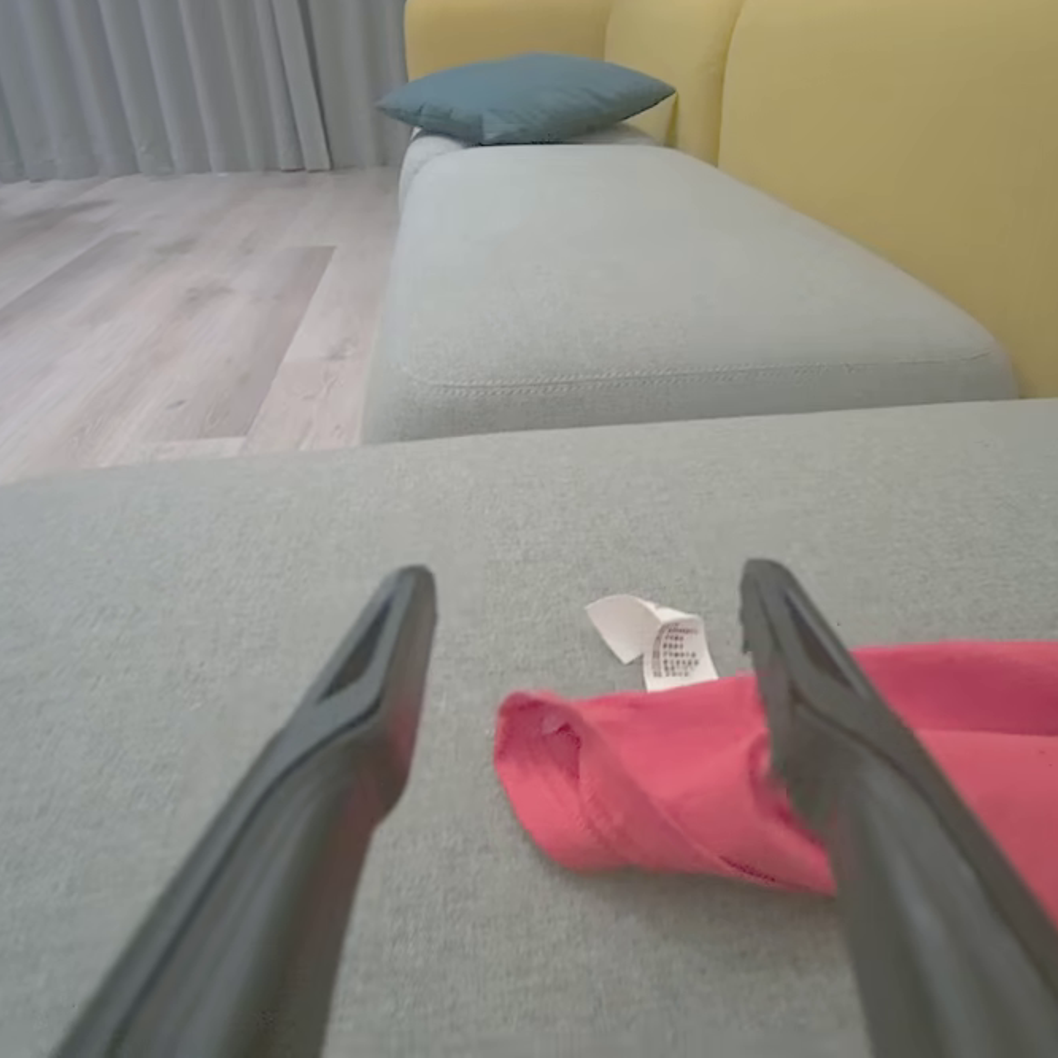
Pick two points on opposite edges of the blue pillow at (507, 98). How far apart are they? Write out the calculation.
True size ≈ 65.6 cm
Opposite edges: (378, 105), (672, 91)
Size in pixels = √((672 − 378)² + (105 − 91)²) = 294 px
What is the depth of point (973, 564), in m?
0.313
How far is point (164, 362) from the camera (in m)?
1.516
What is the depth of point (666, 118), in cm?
177.3
